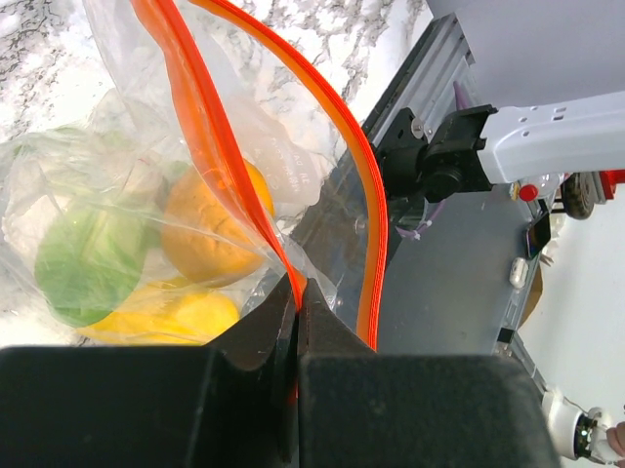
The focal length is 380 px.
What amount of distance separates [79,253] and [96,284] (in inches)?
0.78

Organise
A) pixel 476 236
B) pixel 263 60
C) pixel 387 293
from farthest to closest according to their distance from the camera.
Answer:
pixel 476 236 > pixel 387 293 > pixel 263 60

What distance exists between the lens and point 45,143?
0.258 meters

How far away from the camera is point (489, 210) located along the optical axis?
718 mm

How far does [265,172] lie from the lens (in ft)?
1.255

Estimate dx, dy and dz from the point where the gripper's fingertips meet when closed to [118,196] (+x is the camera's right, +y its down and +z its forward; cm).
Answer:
(-12.4, -4.7, 10.3)

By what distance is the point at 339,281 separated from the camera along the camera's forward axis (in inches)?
17.90

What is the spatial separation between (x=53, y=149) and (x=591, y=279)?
280.2 cm

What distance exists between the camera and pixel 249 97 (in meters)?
0.369

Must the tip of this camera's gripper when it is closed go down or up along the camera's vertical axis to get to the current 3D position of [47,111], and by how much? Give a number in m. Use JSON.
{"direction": "up", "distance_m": 0.107}

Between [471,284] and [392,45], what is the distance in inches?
16.44

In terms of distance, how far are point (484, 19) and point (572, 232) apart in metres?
2.525

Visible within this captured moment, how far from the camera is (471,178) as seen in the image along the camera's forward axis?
391 millimetres

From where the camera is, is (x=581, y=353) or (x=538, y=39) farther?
(x=581, y=353)

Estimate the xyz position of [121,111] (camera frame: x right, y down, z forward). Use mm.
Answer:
(-148, -97, 289)

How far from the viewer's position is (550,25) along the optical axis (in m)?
0.553

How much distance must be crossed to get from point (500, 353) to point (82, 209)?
77.8cm

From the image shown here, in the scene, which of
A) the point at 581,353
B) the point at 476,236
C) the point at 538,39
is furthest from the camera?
the point at 581,353

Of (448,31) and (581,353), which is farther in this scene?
(581,353)

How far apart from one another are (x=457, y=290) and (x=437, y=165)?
314mm

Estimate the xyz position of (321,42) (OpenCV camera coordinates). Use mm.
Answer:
(7, -221, 428)

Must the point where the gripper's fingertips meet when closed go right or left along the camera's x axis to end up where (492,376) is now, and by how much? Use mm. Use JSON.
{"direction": "right", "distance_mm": 21}

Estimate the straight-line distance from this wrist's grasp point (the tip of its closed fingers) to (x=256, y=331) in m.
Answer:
0.061

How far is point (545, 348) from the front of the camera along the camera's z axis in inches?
86.16

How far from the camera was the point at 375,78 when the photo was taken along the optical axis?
19.36 inches

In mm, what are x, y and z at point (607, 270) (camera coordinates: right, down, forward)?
(1780, 194, 2298)

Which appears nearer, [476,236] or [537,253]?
[476,236]
